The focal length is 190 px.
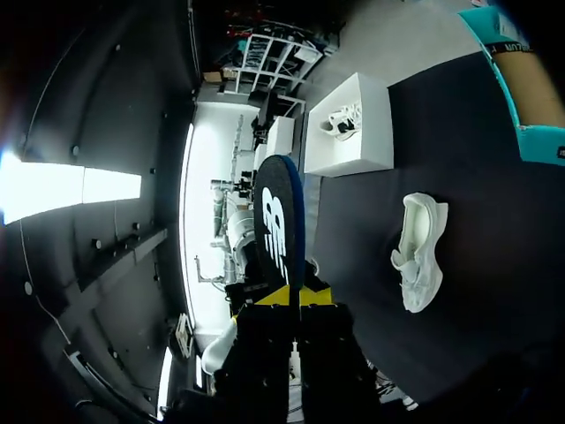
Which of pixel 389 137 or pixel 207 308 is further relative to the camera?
pixel 207 308

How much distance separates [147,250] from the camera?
284.4 cm

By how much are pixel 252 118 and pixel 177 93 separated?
2.29 metres

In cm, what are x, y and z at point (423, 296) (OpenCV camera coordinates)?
(28.5, 17.7, 31.6)

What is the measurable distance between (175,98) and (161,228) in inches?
138.56

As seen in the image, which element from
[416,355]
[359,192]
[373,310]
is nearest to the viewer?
[416,355]

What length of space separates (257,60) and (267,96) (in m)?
0.84

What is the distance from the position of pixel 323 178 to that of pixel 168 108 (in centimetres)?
509.9

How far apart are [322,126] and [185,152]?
4.46 metres

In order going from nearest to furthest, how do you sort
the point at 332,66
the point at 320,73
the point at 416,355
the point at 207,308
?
1. the point at 416,355
2. the point at 332,66
3. the point at 320,73
4. the point at 207,308

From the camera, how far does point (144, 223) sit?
3303 mm

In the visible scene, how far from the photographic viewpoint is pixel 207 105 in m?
3.90

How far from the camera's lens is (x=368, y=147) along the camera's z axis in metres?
0.45

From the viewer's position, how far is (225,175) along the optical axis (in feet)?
14.12

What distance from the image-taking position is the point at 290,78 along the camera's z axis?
3208mm

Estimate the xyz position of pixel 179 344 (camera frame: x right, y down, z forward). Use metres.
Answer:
(-2.783, 3.054, 2.992)

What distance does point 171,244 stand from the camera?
4.13m

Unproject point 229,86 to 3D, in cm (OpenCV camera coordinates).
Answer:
(-173.1, -344.8, 375.5)

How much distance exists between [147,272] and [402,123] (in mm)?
5162

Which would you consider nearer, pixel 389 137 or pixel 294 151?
pixel 389 137

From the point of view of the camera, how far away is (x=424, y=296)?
316 millimetres

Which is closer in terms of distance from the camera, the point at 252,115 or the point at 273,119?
the point at 273,119

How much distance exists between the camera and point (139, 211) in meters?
3.02
